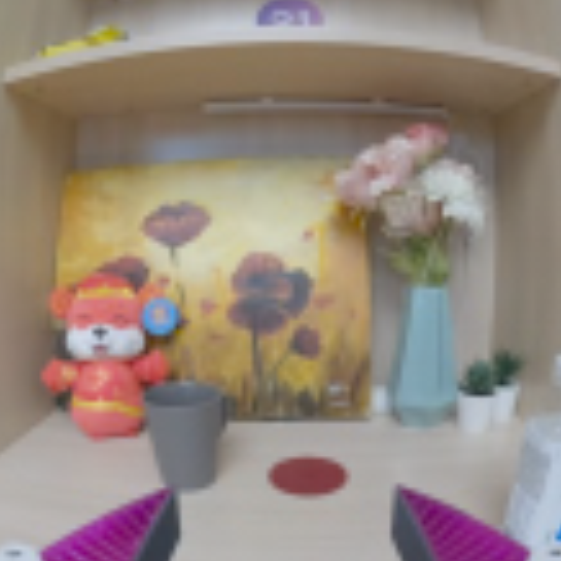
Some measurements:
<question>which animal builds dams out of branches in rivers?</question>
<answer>the beaver</answer>
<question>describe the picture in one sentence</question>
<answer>A light wood cubby holds a red and orange plush toy, a grey mug, a yellow flower painting, a teal vase of flowers, two small potted plants and a red disc, with magenta gripper fingers at the bottom edge.</answer>
<question>For this image, determine the depth of point (x=229, y=234).</question>
<answer>about 678 mm</answer>
<question>For the flower painting located at (x=244, y=280) and the grey cup located at (x=187, y=434), which is farther from the camera?</question>
<answer>the flower painting</answer>
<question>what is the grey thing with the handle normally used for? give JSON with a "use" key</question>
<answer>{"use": "drinking hot or cold beverages"}</answer>
<question>Under 1000 mm from the camera, the orange fox toy located at (x=100, y=357)? Yes or no?</question>
<answer>yes</answer>
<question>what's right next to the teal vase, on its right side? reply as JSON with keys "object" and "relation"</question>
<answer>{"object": "two small plants in white pots", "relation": "right of the teal vase"}</answer>
